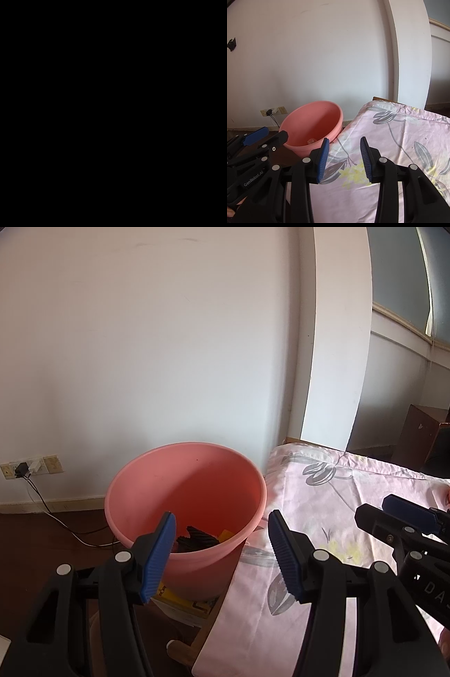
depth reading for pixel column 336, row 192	16.4 centimeters
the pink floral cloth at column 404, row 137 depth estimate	23.1 centimeters
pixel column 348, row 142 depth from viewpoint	26.2 centimeters
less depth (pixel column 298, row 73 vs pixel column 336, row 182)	pixel column 336, row 182
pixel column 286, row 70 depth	72.9 centimeters
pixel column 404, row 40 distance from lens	41.4 centimeters
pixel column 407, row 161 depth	17.8 centimeters
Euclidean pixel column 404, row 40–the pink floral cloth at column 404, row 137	55.2 centimeters
